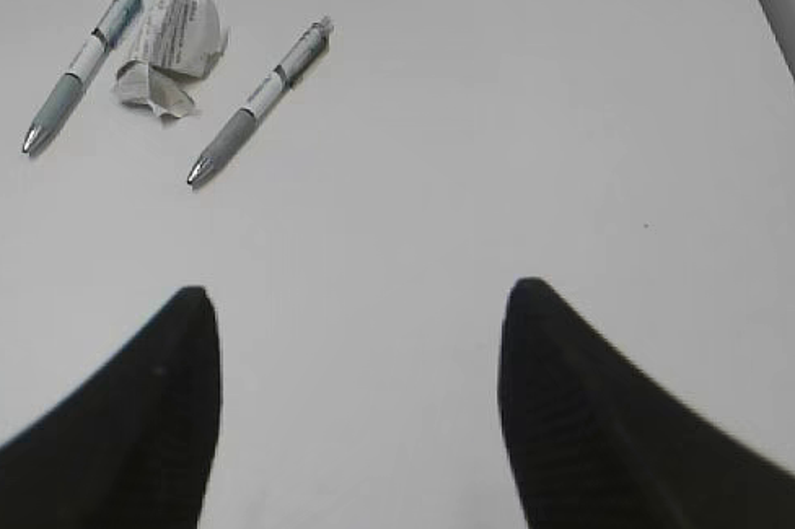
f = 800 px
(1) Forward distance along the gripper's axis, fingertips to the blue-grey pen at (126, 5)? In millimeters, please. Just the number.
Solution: 396
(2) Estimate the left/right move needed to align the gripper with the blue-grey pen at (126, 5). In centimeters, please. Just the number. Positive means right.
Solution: -13.9
